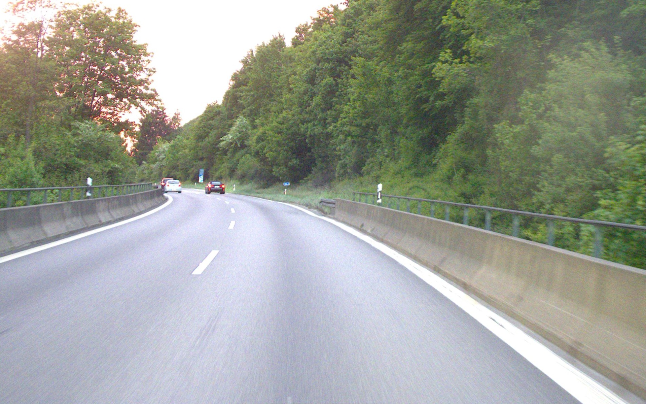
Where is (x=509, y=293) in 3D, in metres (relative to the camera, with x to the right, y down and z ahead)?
(2.33, 1.16, 14.21)

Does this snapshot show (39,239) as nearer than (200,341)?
No

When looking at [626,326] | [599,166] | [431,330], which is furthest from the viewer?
[599,166]

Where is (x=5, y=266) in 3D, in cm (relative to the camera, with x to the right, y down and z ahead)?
(-531, 114, 1941)

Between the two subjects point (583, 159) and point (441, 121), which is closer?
point (583, 159)

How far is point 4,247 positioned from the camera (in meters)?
22.1

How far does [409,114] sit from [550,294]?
199ft

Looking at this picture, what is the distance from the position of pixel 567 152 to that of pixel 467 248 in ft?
61.8

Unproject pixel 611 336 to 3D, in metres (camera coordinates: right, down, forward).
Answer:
(2.45, 1.16, 9.73)

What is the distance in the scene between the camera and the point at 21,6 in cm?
7399

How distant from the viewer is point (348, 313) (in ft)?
43.6

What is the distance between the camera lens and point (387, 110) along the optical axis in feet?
240

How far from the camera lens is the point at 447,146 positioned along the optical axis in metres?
59.0

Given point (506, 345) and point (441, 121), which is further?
point (441, 121)

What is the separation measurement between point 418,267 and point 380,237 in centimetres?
974

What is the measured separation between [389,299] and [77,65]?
202 ft

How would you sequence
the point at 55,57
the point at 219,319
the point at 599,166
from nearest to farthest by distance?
the point at 219,319 < the point at 599,166 < the point at 55,57

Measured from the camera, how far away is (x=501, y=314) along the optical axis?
13336mm

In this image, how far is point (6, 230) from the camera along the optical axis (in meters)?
22.9

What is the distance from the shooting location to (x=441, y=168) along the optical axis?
66.0 m

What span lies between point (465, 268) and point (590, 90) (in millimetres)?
20873

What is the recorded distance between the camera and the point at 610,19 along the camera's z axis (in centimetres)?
4580

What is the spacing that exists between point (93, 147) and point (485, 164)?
3258 centimetres
